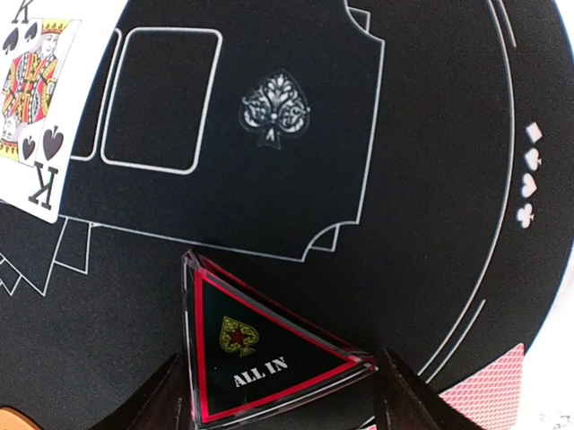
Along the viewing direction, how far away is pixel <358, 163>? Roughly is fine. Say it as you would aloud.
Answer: nine centimetres
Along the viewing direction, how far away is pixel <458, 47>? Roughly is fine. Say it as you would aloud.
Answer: eight centimetres
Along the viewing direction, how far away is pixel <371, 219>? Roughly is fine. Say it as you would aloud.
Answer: nine centimetres
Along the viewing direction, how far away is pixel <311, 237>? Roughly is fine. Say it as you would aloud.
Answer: nine centimetres
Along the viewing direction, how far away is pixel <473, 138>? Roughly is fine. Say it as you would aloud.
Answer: nine centimetres
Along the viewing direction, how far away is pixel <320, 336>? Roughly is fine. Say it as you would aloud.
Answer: nine centimetres
